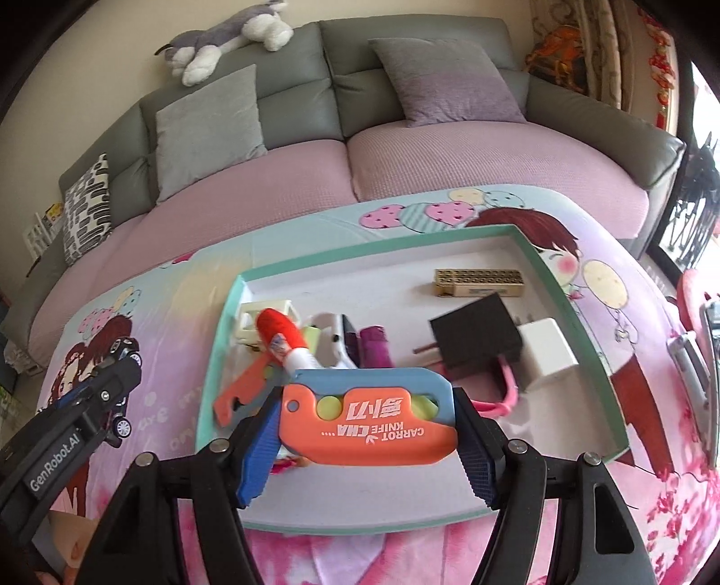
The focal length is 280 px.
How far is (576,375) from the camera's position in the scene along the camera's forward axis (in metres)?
0.165

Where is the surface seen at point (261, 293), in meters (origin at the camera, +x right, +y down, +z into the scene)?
(-0.110, -0.026, 0.280)

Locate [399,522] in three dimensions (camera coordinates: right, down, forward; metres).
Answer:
(0.021, 0.126, 0.136)

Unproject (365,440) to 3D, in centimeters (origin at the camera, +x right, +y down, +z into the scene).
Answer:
(0.0, 4.5, 9.5)

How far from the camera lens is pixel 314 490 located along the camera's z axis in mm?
156

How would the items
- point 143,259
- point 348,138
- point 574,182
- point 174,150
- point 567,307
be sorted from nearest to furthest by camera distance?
point 567,307 → point 574,182 → point 143,259 → point 174,150 → point 348,138

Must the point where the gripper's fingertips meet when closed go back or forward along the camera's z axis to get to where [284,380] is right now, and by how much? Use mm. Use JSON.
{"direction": "forward", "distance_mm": 49}

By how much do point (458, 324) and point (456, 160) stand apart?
0.415 m

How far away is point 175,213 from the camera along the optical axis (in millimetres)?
547

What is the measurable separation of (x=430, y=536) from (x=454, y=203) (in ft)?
1.174

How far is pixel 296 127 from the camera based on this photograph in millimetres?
724

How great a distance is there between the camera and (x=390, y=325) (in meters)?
0.228

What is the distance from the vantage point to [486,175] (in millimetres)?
404

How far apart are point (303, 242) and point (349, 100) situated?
72.6 cm

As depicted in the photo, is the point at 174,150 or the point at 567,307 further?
the point at 174,150

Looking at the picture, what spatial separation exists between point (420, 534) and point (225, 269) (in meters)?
0.352

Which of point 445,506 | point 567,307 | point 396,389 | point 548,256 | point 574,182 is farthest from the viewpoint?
point 574,182

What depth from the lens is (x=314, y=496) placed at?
0.154 metres

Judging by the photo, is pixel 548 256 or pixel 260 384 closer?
pixel 260 384

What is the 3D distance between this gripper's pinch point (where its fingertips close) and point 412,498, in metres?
0.083

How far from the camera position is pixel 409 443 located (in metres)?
0.092

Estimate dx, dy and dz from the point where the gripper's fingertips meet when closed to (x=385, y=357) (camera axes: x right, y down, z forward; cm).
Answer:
(1.4, -0.7, 7.2)

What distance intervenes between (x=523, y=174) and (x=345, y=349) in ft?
1.540

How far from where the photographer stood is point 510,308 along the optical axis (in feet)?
0.708

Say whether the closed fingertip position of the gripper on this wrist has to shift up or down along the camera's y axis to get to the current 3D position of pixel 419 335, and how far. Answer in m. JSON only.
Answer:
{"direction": "up", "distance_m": 0.022}

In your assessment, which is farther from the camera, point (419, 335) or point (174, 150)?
point (174, 150)

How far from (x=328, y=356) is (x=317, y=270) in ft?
0.371
